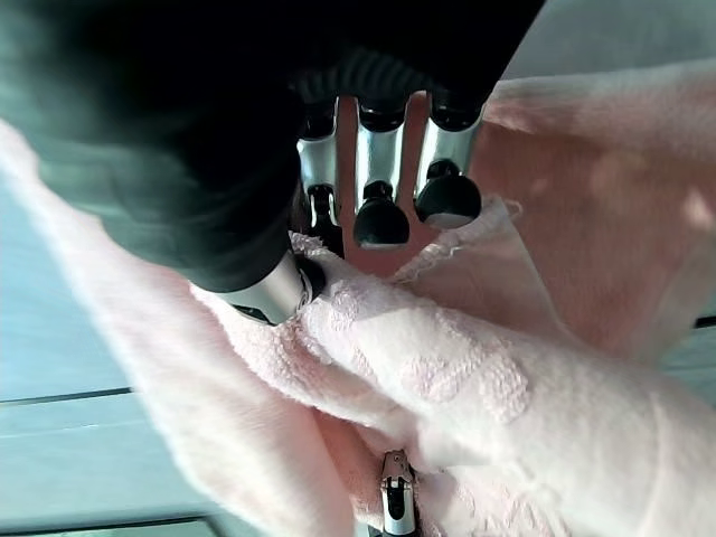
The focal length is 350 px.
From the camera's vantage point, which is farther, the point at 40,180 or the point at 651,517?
the point at 651,517

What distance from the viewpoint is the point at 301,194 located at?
0.14 metres

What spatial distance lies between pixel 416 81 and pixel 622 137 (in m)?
0.18

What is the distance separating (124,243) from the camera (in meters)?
0.08

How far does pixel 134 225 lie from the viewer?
0.210ft

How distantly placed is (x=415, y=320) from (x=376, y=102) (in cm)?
7.3

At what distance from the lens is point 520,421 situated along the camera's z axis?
0.360ft

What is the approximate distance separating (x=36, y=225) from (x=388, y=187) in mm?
215

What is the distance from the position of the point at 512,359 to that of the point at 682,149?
0.641 feet

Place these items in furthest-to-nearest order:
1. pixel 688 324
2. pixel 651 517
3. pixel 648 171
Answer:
pixel 688 324 > pixel 648 171 > pixel 651 517

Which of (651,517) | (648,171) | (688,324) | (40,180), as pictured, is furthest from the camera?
(688,324)

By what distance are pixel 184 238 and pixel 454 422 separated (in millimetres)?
102

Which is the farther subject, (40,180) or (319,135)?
(319,135)

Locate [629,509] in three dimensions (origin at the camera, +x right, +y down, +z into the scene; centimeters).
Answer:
(10.2, 8.0, 12.4)

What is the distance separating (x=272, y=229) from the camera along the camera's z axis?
7.8cm

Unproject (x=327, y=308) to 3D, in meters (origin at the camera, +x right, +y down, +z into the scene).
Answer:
(-0.004, 0.008, 0.117)

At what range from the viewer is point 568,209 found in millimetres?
210

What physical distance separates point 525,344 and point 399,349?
44 millimetres

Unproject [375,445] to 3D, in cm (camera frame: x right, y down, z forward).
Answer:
(2.1, 9.5, 20.9)

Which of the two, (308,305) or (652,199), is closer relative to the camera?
(308,305)

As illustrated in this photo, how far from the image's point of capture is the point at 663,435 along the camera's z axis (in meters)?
0.11

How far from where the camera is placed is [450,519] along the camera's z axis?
178 mm

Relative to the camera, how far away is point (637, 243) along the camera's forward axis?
21.9 centimetres
